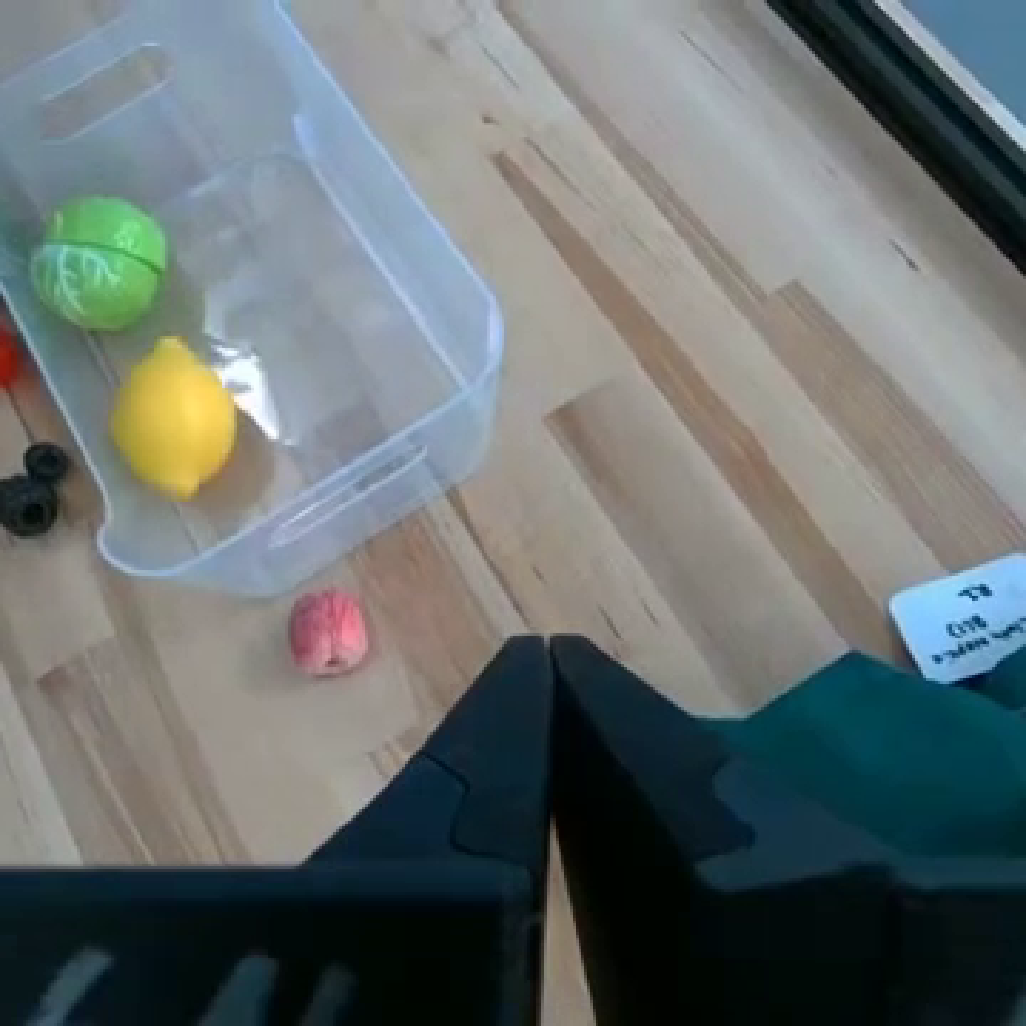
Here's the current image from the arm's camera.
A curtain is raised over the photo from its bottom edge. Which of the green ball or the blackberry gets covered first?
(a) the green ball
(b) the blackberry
b
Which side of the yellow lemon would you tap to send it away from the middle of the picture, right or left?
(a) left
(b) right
b
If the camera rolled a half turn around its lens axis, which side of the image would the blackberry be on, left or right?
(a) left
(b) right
b
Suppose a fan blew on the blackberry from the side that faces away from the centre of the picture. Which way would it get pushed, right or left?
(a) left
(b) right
b
